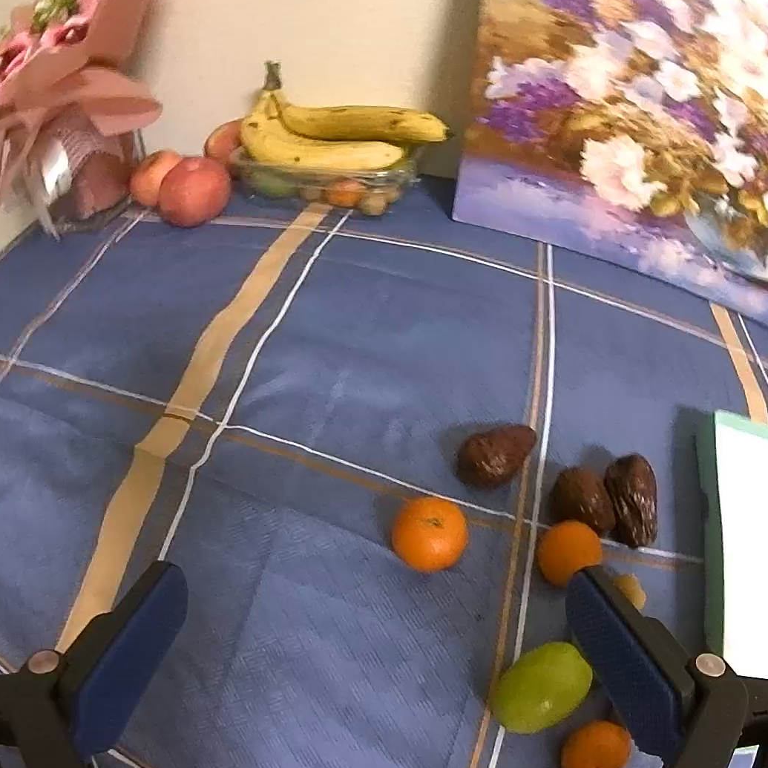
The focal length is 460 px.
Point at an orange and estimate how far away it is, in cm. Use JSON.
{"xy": [429, 536], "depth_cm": 21.6}
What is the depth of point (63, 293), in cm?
35.5
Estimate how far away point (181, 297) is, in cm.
34.3
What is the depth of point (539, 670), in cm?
17.7
